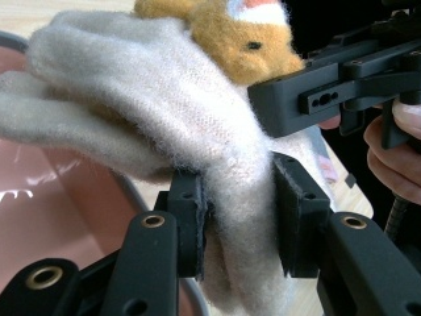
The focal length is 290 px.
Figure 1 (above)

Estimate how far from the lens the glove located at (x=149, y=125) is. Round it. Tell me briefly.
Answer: 0.08 m.
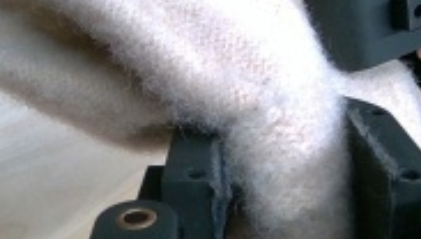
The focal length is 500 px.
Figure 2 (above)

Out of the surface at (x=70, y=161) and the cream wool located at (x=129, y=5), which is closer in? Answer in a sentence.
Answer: The cream wool located at (x=129, y=5) is in front.
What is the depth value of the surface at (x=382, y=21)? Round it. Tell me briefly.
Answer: 0.12 m, roughly.
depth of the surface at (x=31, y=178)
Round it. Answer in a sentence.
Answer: I'd say 0.28 m.
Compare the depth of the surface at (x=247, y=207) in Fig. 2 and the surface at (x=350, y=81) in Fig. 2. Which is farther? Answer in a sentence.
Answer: The surface at (x=350, y=81) in Fig. 2, it's more distant.
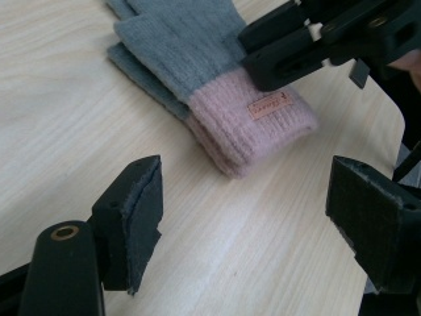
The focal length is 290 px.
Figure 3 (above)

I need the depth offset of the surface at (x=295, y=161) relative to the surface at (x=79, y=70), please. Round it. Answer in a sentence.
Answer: It's 0.05 m farther away.
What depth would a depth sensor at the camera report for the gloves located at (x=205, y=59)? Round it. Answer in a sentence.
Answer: The camera is 0.20 m from the gloves located at (x=205, y=59).
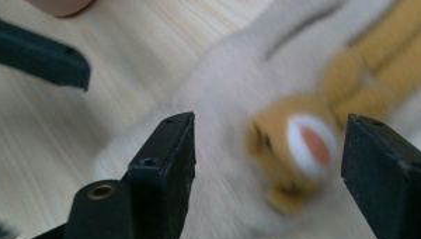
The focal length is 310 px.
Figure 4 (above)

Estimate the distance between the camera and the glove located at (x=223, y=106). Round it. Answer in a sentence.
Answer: I'd estimate 0.14 m.
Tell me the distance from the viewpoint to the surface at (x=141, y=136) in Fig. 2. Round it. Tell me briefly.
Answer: Depth: 0.09 m.
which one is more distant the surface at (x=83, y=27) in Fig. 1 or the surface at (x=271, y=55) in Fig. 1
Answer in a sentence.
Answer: I'd go with the surface at (x=271, y=55) in Fig. 1.
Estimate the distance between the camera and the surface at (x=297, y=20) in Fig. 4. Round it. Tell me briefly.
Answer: Somewhere near 0.15 m.
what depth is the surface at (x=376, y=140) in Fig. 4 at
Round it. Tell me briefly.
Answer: Somewhere near 0.08 m.
